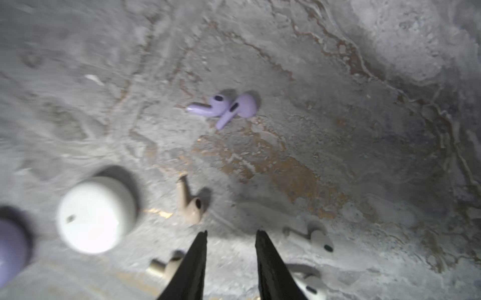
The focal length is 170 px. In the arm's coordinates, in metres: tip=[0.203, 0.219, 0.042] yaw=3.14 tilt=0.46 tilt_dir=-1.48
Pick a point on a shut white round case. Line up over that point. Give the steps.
Shut white round case: pixel (96, 214)
Where the gripper would land: (232, 214)
Error right in the image ≈ -0.090 m
Error up in the image ≈ 0.008 m
Image right, in the arm's axes = (cos(yaw), sin(yaw)) = (cos(3.14), sin(3.14)) = (-1.000, 0.002)
Image up, in the arm's axes = (-sin(yaw), cos(yaw)) = (-0.002, -1.000)
Move = error right × image right + error up × image up = -0.090 × (-1.000, 0.002) + 0.008 × (-0.002, -1.000) = (0.090, -0.008) m
Goal = tip + move = (0.203, 0.219) + (0.090, -0.008) = (0.293, 0.211) m
Distance to move = √(0.090² + (-0.008)²) = 0.090 m
Already lined up (within 0.02 m)? 0.090 ≥ 0.02, so no
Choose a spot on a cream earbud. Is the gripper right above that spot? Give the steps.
Cream earbud: pixel (191, 205)
Where the gripper would land: (232, 214)
Error right in the image ≈ -0.032 m
Error up in the image ≈ 0.007 m
Image right, in the arm's axes = (cos(yaw), sin(yaw)) = (cos(3.14), sin(3.14)) = (-1.000, 0.002)
Image up, in the arm's axes = (-sin(yaw), cos(yaw)) = (-0.002, -1.000)
Move = error right × image right + error up × image up = -0.032 × (-1.000, 0.002) + 0.007 × (-0.002, -1.000) = (0.032, -0.007) m
Goal = tip + move = (0.203, 0.219) + (0.032, -0.007) = (0.235, 0.212) m
Distance to move = √(0.032² + (-0.007)²) = 0.033 m
Lined up (within 0.02 m)? 0.033 ≥ 0.02, so no
